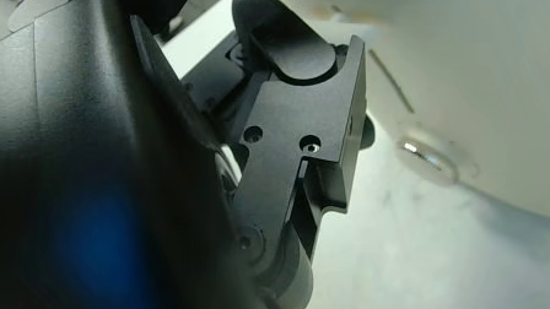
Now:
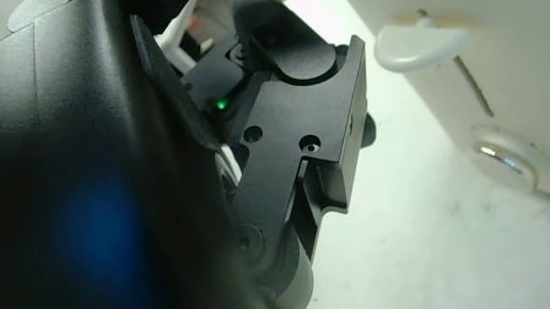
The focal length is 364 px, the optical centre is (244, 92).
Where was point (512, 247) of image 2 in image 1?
[438, 239]
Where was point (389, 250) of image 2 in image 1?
[326, 241]
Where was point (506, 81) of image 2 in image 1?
[420, 80]
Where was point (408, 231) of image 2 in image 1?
[344, 221]
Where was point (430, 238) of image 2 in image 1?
[364, 229]
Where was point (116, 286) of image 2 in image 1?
on the gripper
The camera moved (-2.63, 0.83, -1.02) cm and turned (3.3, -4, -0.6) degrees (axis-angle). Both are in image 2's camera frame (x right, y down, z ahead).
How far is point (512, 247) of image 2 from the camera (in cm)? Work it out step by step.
In image 1: (438, 239)
Lens distortion: small
Without the rotation = (438, 239) rotated by (-3.3, 4, 0.6) degrees = (476, 273)
Parallax in x = 476 - 512 = -36 px
Pixels from centre = 476 - 244 = 232 px
Depth = (focal length * move right - pixels from centre * move ahead) / parallax = (364 * (-2.63) - 232 * (-1.02)) / (-36) = (-957.32 - (-236.64)) / (-36) = -720.68 / (-36) = 20.0 cm
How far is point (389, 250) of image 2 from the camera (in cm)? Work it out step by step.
In image 1: (326, 241)
Lens distortion: small
Without the rotation = (326, 241) rotated by (-3.3, 4, 0.6) degrees = (354, 270)
Parallax in x = 354 - 389 = -35 px
Pixels from centre = 354 - 244 = 110 px
Depth = (focal length * move right - pixels from centre * move ahead) / parallax = (364 * (-2.63) - 110 * (-1.02)) / (-35) = (-957.32 - (-112.2)) / (-35) = -845.12 / (-35) = 24.1 cm
